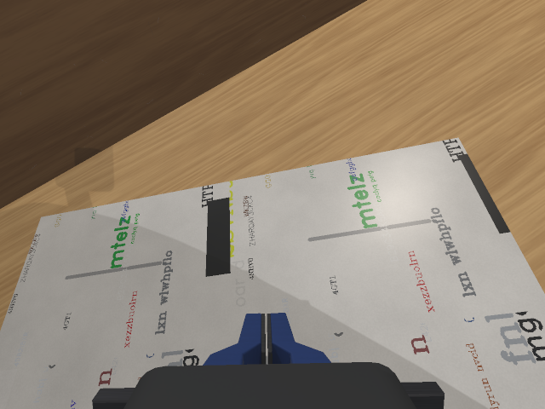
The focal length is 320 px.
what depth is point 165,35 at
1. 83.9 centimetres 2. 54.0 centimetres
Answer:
2.
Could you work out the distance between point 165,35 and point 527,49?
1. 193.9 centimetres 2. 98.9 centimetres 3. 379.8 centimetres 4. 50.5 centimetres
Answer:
4.
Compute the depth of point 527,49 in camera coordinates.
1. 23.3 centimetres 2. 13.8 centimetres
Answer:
1.
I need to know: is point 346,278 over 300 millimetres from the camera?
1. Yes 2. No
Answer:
2.
